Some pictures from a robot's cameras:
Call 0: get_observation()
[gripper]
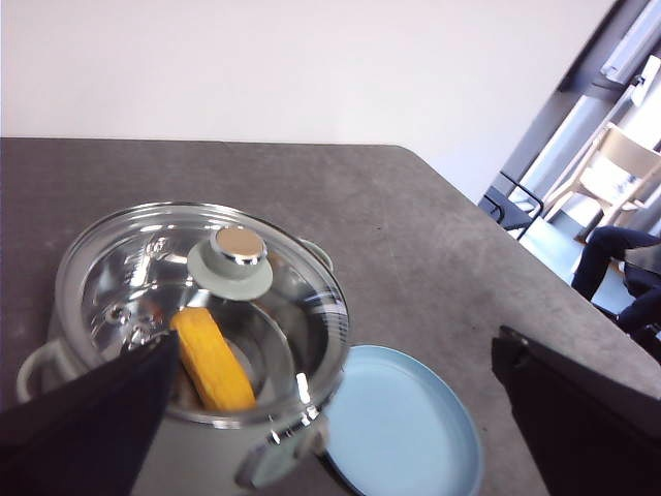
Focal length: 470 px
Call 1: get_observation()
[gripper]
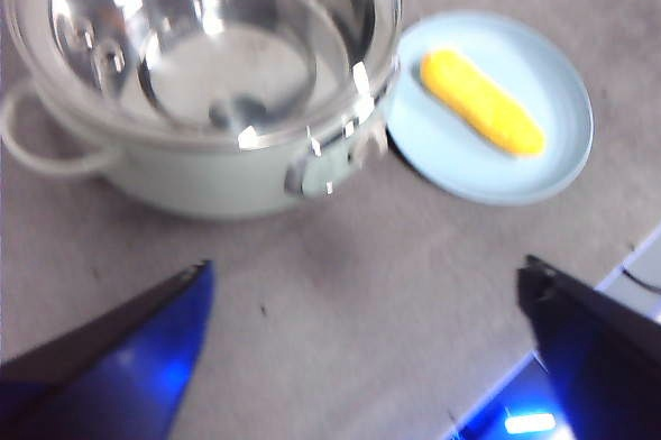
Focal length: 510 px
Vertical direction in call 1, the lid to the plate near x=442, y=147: down.
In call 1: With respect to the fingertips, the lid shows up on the left side of the frame.
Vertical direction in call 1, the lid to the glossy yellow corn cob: down.
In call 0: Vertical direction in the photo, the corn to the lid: up.
